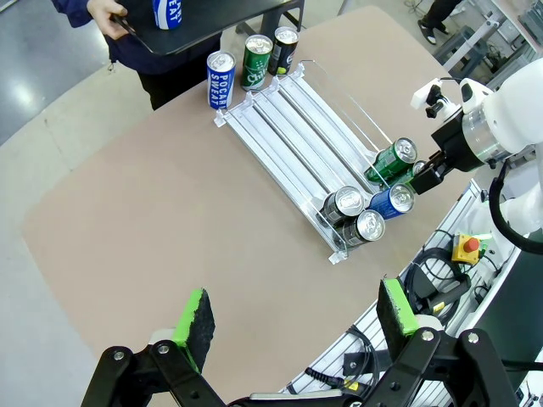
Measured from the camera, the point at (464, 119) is thirty-four centimetres away.
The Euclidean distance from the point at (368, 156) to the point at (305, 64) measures twenty-eight centimetres.
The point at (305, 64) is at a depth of sixty-nine centimetres.
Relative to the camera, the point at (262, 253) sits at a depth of fifty-seven centimetres.
